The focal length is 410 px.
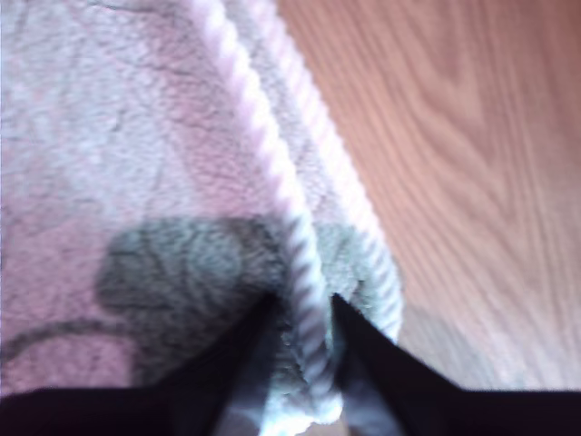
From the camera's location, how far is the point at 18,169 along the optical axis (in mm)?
105

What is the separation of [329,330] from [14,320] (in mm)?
84

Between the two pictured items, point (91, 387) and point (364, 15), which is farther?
point (364, 15)

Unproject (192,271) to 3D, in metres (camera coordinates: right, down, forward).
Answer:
(-0.030, 0.015, 0.118)

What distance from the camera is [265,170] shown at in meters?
0.123

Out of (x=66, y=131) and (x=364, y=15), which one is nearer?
(x=66, y=131)

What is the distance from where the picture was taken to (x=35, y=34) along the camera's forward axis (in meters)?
0.105

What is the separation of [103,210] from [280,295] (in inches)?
2.18

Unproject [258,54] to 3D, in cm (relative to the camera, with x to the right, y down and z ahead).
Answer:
(-1.2, -5.1, 12.7)

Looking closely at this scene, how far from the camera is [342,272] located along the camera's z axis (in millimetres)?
136

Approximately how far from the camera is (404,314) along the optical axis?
15.3cm

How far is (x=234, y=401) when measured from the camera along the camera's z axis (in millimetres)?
79

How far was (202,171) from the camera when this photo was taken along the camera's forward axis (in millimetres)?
119

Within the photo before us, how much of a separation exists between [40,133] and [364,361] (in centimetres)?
9.7

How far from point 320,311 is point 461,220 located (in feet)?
0.242

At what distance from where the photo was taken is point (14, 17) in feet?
0.343

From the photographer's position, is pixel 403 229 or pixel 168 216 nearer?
pixel 168 216

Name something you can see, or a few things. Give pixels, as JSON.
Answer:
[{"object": "cord", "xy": [264, 119]}]
